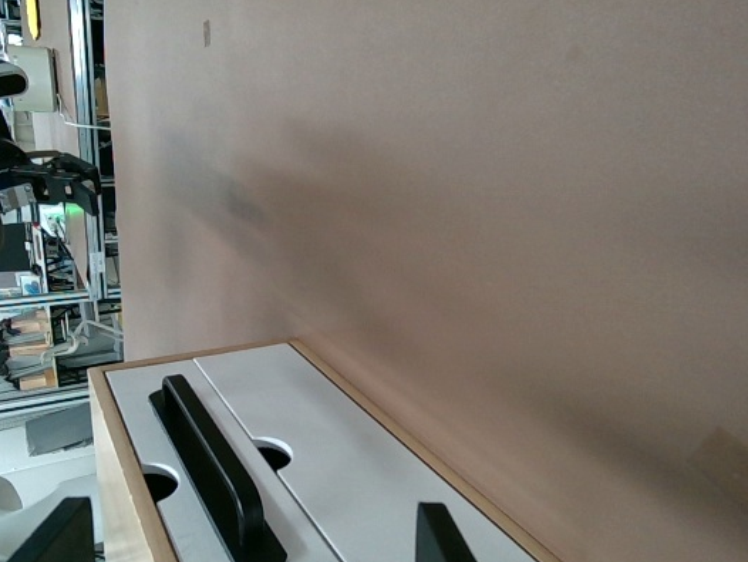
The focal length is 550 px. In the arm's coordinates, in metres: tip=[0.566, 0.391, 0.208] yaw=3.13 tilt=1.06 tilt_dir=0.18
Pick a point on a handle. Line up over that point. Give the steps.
Handle: pixel (222, 481)
Spot straight below the gripper: (643, 369)
Offset right in the picture: about -0.160 m
Offset up in the picture: about -0.098 m
Picture right, in the arm's axes = (cos(yaw), sin(yaw)) = (cos(3.13), sin(3.13)) = (-1.000, 0.012)
Picture up, in the arm's axes = (-sin(yaw), cos(yaw)) = (-0.012, -1.000)
Move = offset right * picture right + offset up * picture up = -0.160 * (-1.000, 0.012) + (-0.098) * (-0.012, -1.000) = (0.161, 0.096) m
Target = tip + move = (0.566, 0.391) + (0.161, 0.096) = (0.727, 0.487) m
Length of the move = sqrt(0.161^2 + 0.096^2) = 0.187 m
Lined up before the move (within 0.02 m)? 0.187 >= 0.02, so no
